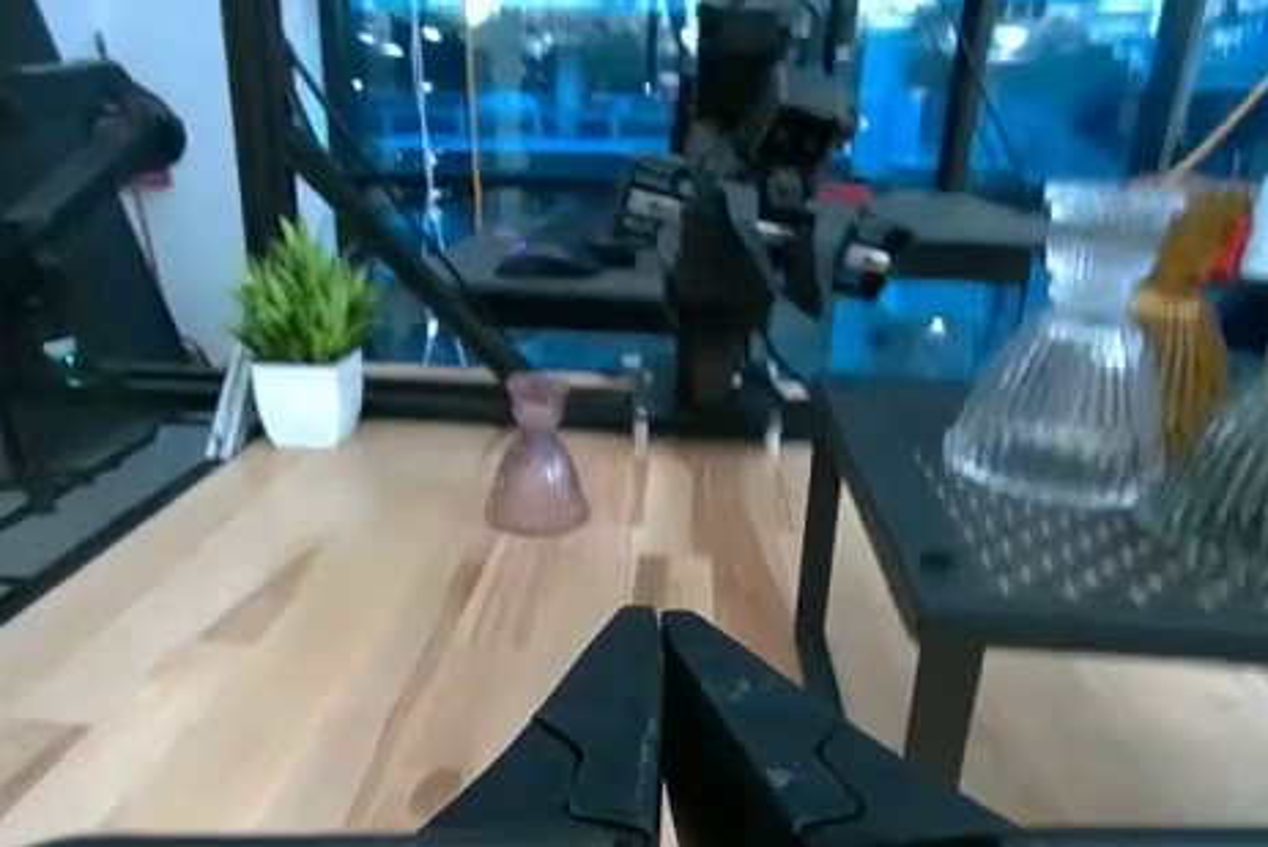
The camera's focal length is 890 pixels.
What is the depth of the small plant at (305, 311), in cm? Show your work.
True size ≈ 9.7 cm
Endpoints: (247, 270), (354, 347)
Size in the image = √((354 - 247)² + (347 - 270)²) = 132 px
Depth = focal length × true size / size in the image = 890 × 9.7 / 132 = 65.4 cm
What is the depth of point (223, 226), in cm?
289.0
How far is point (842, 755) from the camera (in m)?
0.068
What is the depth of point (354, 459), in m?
0.676
